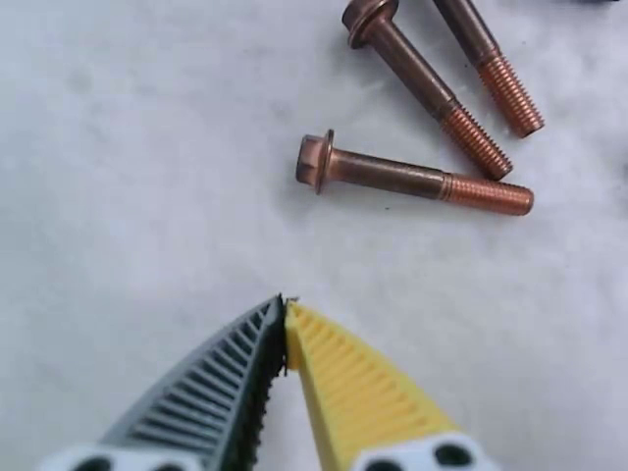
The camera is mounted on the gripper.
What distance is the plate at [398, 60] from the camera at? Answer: I can't see the plate here.
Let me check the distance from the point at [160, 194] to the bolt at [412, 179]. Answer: 8.5 centimeters
